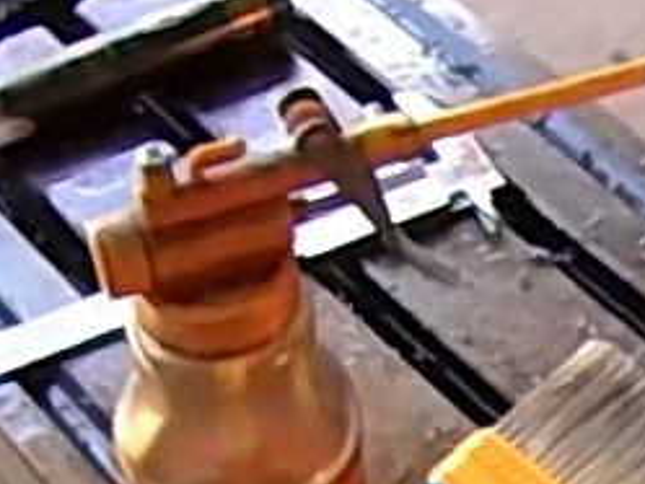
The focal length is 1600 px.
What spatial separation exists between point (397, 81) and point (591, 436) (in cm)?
17.8

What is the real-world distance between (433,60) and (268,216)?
0.237m

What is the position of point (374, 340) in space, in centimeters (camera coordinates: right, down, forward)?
(1.7, 3.2, 52.2)

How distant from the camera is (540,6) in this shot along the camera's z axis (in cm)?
193.0

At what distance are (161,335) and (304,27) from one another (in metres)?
0.249

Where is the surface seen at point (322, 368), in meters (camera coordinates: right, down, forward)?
(0.000, 0.035, 0.439)

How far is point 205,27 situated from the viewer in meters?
0.599

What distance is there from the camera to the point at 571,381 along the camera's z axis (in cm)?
49.4

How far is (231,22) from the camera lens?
598 millimetres

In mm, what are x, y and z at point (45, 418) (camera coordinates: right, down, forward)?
(-88, 56, 510)

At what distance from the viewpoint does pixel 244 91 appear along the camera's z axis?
1.996 feet

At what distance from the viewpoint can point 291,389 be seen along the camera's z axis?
0.433 m

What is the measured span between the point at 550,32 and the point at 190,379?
1541 mm

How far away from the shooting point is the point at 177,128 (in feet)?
1.962

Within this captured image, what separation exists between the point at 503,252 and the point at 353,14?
130 millimetres

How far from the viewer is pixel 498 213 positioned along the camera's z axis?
551mm

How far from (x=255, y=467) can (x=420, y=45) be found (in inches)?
8.56

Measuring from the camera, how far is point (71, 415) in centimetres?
51.1
